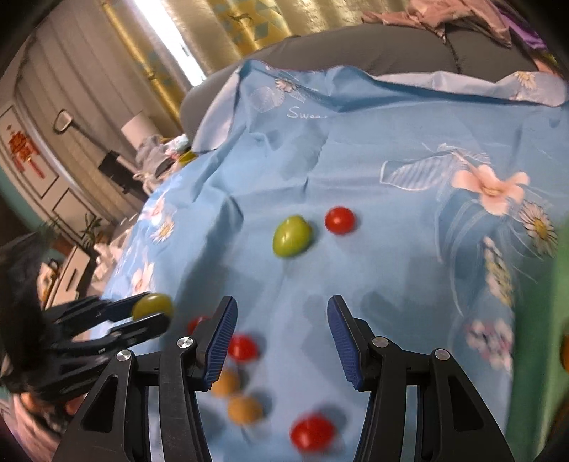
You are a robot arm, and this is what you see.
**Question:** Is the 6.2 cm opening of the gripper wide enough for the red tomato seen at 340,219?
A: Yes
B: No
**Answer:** A

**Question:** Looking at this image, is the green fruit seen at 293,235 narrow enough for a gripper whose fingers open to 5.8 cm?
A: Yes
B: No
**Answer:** A

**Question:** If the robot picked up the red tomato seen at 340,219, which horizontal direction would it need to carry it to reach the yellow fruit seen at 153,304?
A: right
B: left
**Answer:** B

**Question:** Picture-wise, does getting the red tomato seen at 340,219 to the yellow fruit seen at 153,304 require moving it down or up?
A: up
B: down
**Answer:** B

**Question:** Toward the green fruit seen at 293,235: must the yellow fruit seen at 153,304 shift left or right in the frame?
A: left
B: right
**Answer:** B

